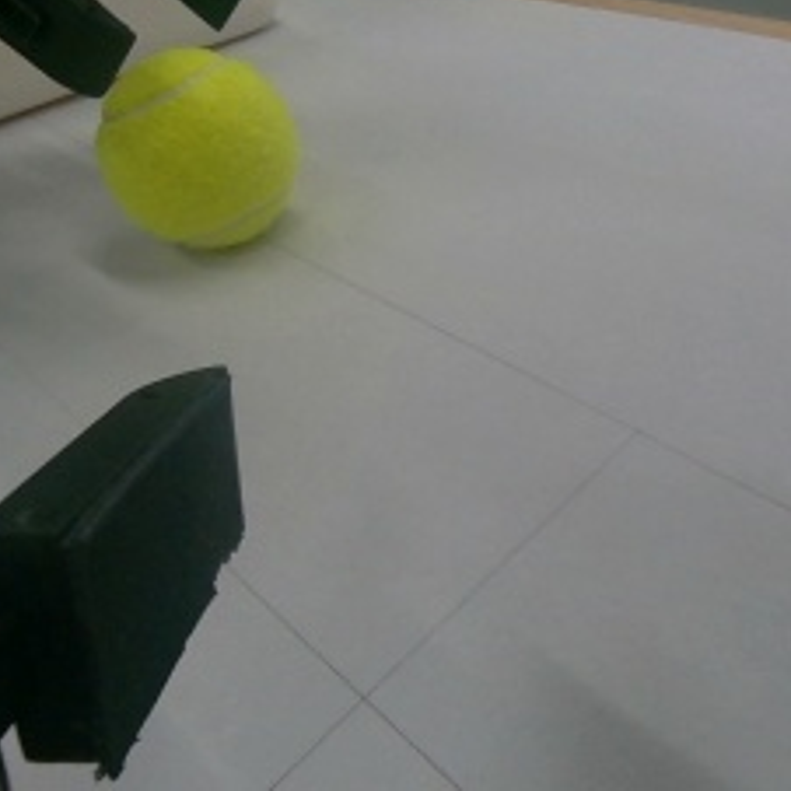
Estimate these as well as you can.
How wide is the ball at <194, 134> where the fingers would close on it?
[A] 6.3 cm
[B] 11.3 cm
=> A
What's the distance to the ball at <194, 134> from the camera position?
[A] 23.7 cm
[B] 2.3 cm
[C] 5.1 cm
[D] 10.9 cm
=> A
